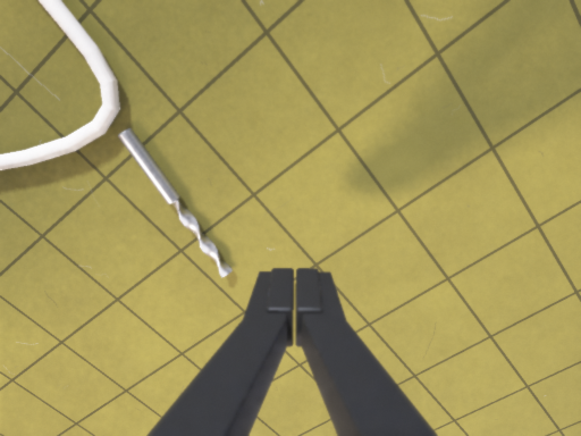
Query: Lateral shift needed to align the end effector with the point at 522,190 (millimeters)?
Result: Estimate: 92 mm to the right.
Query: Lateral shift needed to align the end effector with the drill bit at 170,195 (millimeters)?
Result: Estimate: 50 mm to the left.
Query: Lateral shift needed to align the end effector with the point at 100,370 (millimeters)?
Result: Estimate: 102 mm to the left.
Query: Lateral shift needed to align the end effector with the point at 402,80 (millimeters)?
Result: Estimate: 38 mm to the right.
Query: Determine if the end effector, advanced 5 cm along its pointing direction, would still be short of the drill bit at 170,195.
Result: No
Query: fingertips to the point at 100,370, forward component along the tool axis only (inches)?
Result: Approx. 1.8 in.
